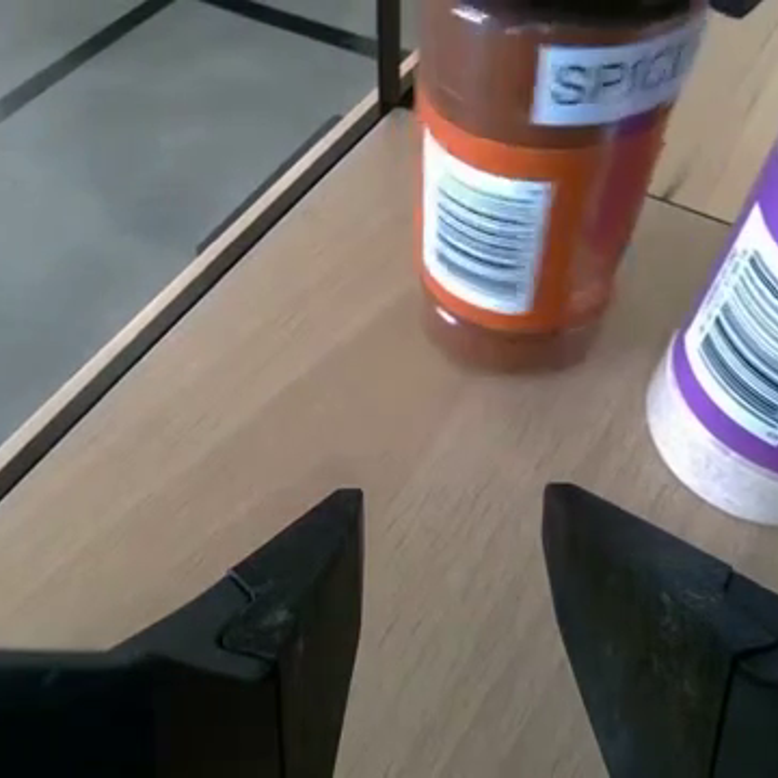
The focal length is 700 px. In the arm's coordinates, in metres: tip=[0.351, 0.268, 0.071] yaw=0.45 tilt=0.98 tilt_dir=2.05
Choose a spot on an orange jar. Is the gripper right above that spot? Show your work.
Orange jar: pixel (547, 74)
Where the gripper would land: (444, 588)
Error right in the picture: about 0.017 m
Error up in the picture: about 0.052 m
Picture right, in the arm's axes = (cos(yaw), sin(yaw)) = (cos(0.45), sin(0.45)) = (0.900, 0.435)
Picture up, in the arm's axes = (-sin(yaw), cos(yaw)) = (-0.435, 0.900)
Move = error right * picture right + error up * picture up = 0.017 * (0.900, 0.435) + 0.052 * (-0.435, 0.900) = (-0.007, 0.054) m
New position = tip + move = (0.351, 0.268) + (-0.007, 0.054) = (0.344, 0.322) m
Distance to move = sqrt((-0.007)^2 + 0.054^2) = 0.054 m
Lined up (within 0.02 m)? 0.054 >= 0.02, so no
